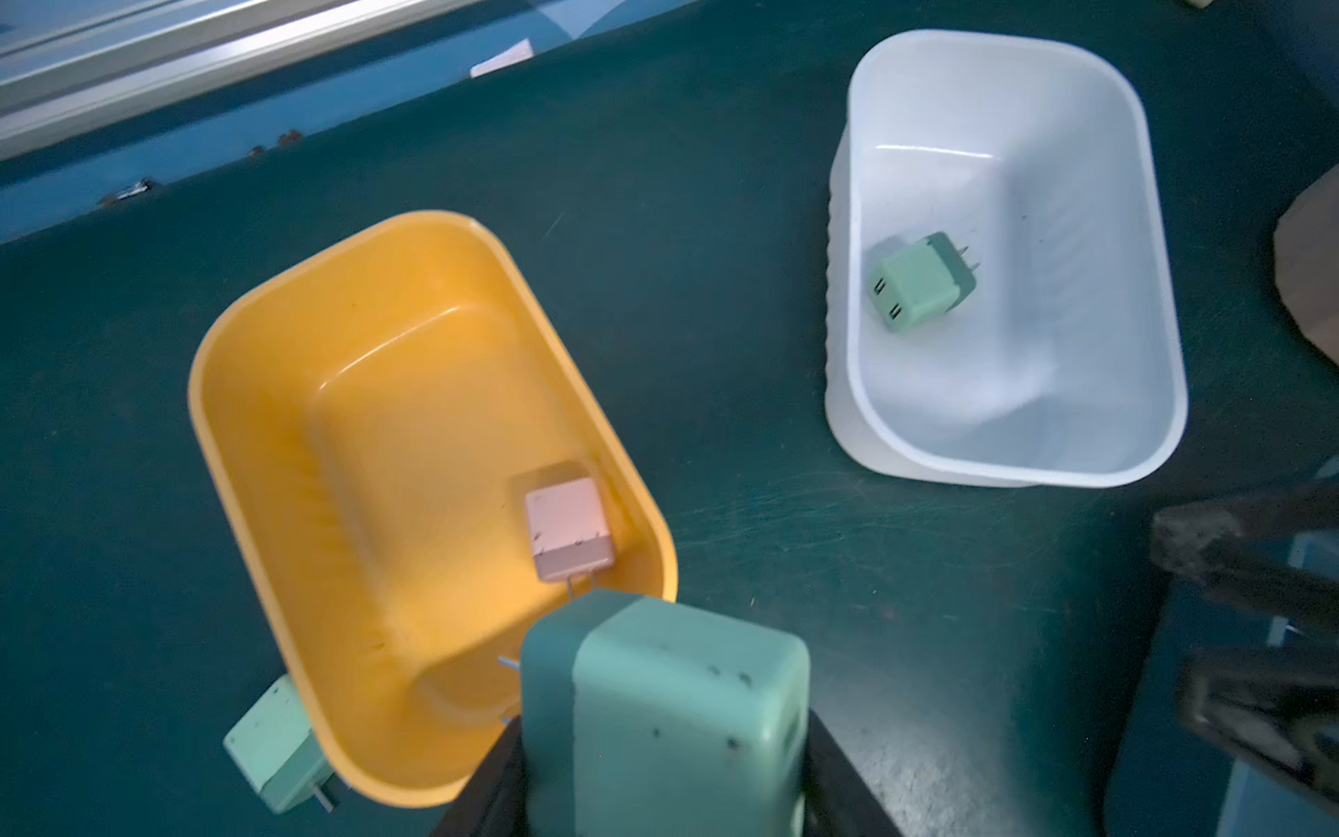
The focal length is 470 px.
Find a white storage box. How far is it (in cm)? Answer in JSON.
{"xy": [997, 132], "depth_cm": 31.1}
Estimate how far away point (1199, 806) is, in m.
0.195
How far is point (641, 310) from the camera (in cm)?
29.7
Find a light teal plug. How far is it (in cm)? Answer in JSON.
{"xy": [923, 280], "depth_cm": 27.5}
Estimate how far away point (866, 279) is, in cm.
30.3
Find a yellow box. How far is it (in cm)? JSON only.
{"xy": [392, 402], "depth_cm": 28.0}
